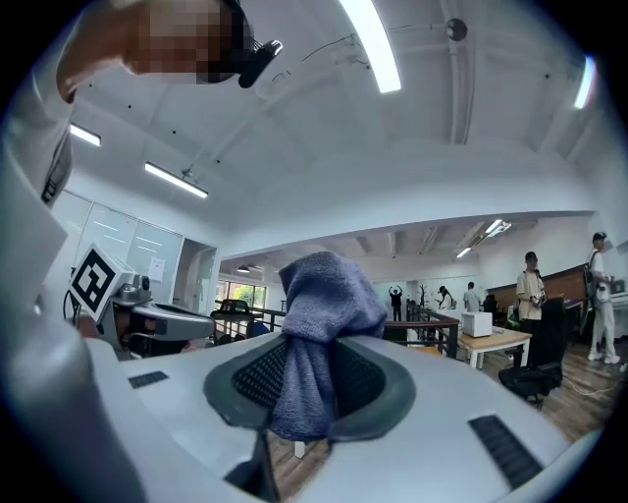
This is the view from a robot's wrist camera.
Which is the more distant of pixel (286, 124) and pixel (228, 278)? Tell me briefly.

Pixel (228, 278) sits farther back.

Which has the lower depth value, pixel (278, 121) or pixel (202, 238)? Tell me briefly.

The nearer one is pixel (278, 121).

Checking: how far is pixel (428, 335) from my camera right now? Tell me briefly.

227 cm, roughly.

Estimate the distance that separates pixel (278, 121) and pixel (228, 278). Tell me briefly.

I get 586 cm.

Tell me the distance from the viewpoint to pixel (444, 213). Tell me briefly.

The depth is 138 cm.

